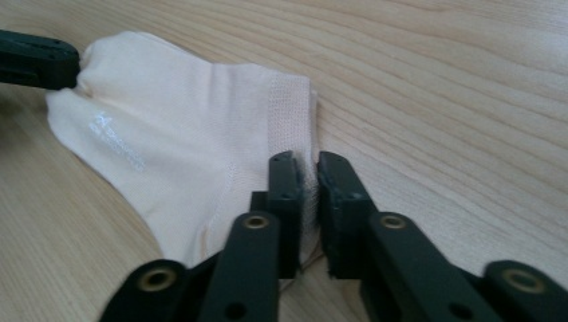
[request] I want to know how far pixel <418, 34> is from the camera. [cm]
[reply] 13.5 cm
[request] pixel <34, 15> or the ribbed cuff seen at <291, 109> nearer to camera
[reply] the ribbed cuff seen at <291, 109>
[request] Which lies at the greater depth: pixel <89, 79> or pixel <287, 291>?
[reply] pixel <89, 79>
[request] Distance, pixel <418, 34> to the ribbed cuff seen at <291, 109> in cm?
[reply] 7.7 cm
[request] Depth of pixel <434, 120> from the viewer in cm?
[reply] 11.6 cm
